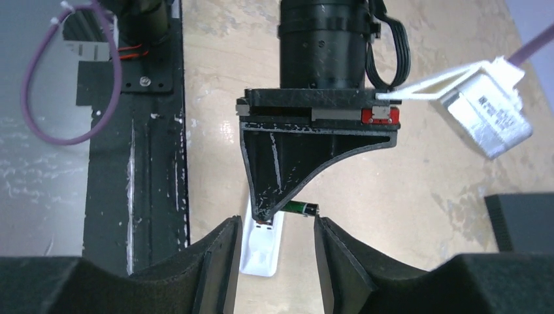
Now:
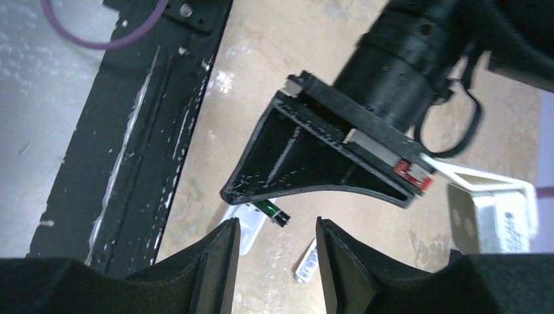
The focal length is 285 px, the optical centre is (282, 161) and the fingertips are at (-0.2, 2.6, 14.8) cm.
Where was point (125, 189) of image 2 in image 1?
[144, 252]
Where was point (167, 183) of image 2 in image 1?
[179, 234]
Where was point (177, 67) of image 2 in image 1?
[154, 131]
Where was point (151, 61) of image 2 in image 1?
[130, 135]
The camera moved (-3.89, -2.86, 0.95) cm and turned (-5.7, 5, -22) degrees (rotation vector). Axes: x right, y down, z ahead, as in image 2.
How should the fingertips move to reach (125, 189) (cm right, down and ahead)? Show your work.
Same point in image 1: (144, 252)
Lens distortion: small
With the camera's turn undone = (144, 252) rotated by (5.7, -5, 22) degrees = (95, 162)
Disparity in x = 95 - 125 = -30 px
Pixels from centre = 95 - 282 = -187 px
Depth = (focal length · move right - pixels from centre · move ahead) / disparity = (285 · (-3.89) - (-187) · 0.95) / (-30) = (-1108.65 - (-177.65)) / (-30) = -931 / (-30) = 31.0 cm
Right of the camera ≈ -17.2 cm
Down from the camera ≈ 3.1 cm
From the fingertips = (right, down, depth) - fingertips = (-17.2, 3.1, 31.0) - (-0.2, 2.6, 14.8) = (-17.0, 0.5, 16.2) cm
Between the fingers? no
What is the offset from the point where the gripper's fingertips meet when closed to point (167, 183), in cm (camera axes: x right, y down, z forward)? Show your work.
Same point in image 1: (179, 234)
Lens distortion: small
With the camera's turn undone = (179, 234) rotated by (5.7, -5, 22) degrees = (137, 158)
Disparity in x = 137 - 167 = -30 px
Pixels from centre = 137 - 282 = -145 px
Depth = (focal length · move right - pixels from centre · move ahead) / disparity = (285 · (-3.89) - (-145) · 0.95) / (-30) = (-1108.65 - (-137.75)) / (-30) = -970.9 / (-30) = 32.4 cm
Right of the camera = (x - centre x) · depth / focal length = (167 - 282) · 32.4 / 285 = -13.1 cm
Down from the camera = (y - centre y) · depth / focal length = (183 - 161) · 32.4 / 285 = 2.5 cm
From the fingertips = (right, down, depth) - fingertips = (-13.1, 2.5, 32.4) - (-0.2, 2.6, 14.8) = (-12.9, -0.1, 17.6) cm
Between the fingers? no
